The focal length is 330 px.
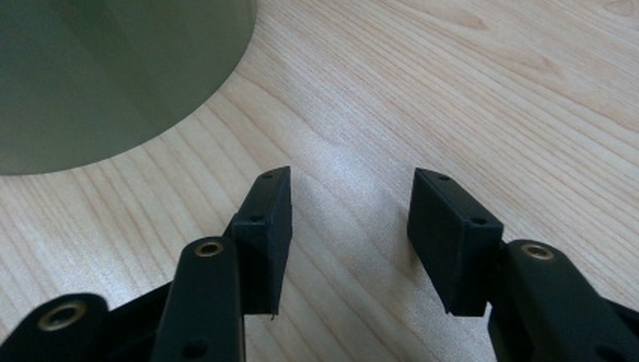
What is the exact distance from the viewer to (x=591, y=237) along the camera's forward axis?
0.355 ft

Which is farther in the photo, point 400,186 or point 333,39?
point 333,39

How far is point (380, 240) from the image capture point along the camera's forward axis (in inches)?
4.28

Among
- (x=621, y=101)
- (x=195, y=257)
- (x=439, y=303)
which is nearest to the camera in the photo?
(x=195, y=257)

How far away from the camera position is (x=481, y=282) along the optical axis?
0.072 meters

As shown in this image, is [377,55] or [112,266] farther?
[377,55]

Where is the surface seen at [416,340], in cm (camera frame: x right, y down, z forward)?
(2.9, 4.7, 9.6)

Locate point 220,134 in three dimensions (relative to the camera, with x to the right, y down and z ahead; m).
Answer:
(-0.038, -0.018, 0.127)

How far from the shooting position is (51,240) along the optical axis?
110mm

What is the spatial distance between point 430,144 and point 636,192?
7.3 centimetres

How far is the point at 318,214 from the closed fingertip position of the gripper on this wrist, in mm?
10

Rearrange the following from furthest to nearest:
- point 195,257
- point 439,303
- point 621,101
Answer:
point 621,101 → point 439,303 → point 195,257

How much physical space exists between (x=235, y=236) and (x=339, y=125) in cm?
7.2

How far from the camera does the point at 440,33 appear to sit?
149mm

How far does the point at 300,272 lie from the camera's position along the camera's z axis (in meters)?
0.105

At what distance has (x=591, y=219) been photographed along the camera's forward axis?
11.1 cm

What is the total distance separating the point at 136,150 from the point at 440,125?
11.8 centimetres

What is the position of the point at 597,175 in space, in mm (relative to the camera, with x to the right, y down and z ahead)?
(101, -2, 118)

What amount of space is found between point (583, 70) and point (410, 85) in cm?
7.6

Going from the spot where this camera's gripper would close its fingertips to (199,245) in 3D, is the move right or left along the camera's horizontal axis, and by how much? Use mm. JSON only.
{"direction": "left", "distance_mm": 33}

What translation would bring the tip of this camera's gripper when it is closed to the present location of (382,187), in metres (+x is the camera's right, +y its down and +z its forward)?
(0.014, -0.004, 0.004)

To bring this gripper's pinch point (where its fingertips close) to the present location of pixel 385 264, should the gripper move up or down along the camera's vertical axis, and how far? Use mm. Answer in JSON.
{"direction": "down", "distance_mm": 20}

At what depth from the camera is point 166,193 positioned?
117 mm

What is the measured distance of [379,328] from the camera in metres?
0.097

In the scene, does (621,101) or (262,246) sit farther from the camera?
(621,101)

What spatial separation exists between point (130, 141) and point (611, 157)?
0.179 m

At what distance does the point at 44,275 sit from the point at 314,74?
12.0 cm
